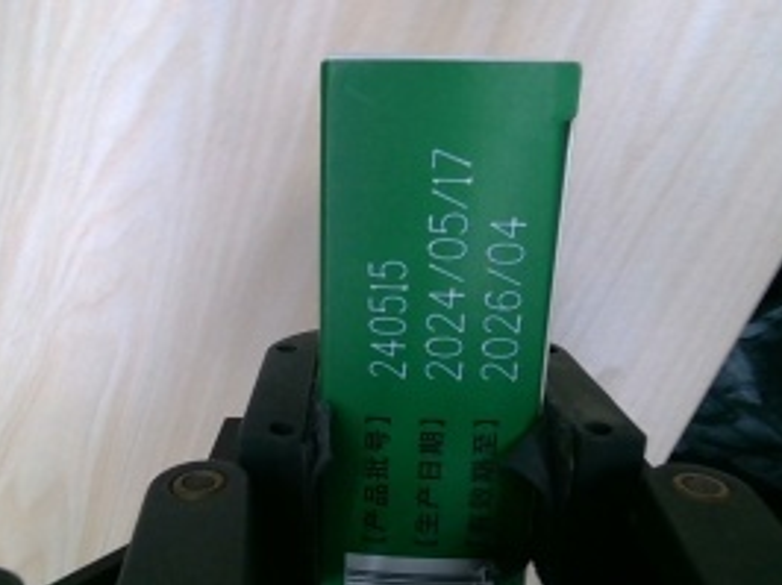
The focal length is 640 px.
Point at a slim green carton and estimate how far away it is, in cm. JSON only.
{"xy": [445, 130], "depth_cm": 7.6}
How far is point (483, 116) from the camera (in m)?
0.075
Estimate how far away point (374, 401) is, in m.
0.085
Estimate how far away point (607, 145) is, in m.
0.235
